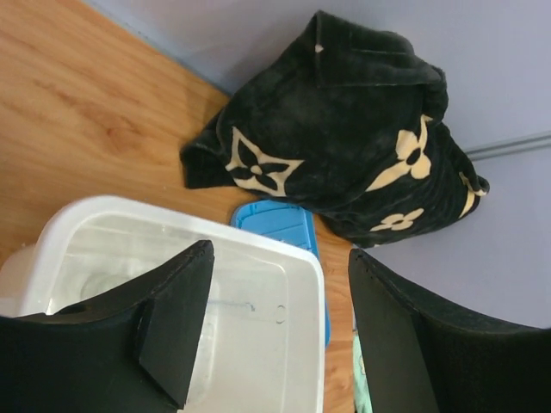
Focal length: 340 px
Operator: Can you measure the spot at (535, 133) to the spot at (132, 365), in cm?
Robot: 95.3
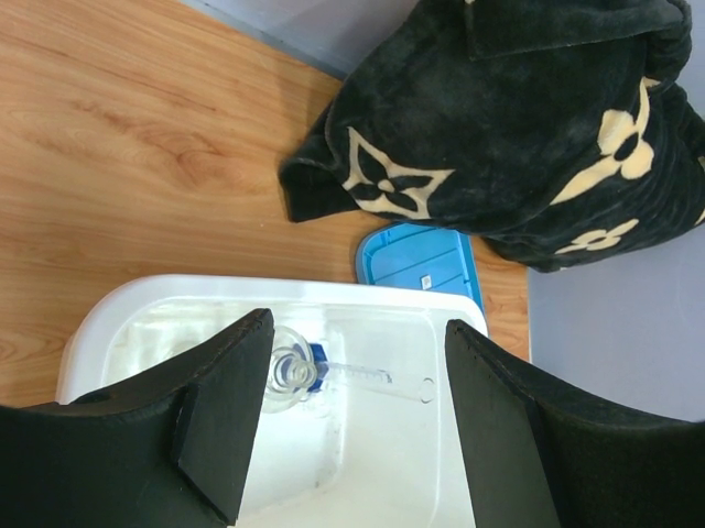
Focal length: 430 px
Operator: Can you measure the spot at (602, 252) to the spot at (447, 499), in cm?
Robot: 47.1
